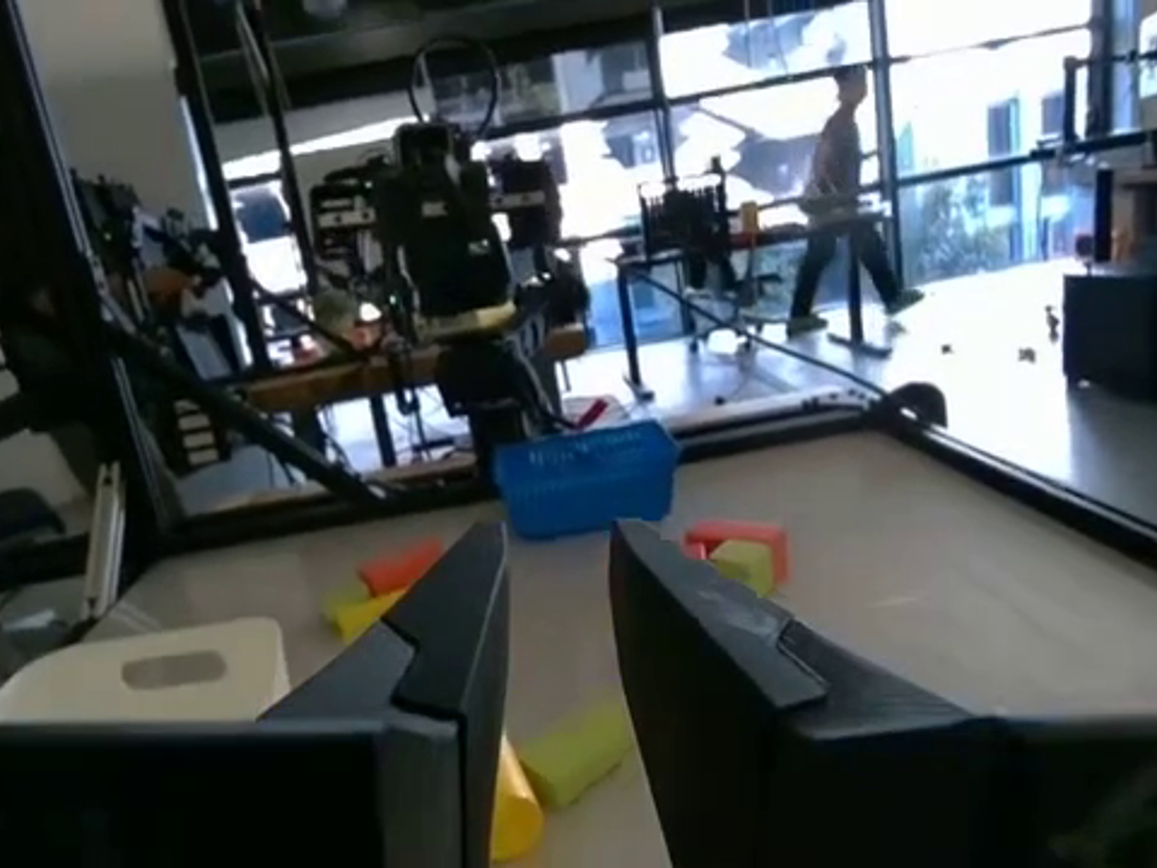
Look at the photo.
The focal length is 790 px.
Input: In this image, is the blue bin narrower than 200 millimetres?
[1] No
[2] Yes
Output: 2
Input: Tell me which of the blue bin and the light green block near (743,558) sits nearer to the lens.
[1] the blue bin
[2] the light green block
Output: 2
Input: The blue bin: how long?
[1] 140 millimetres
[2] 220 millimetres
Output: 1
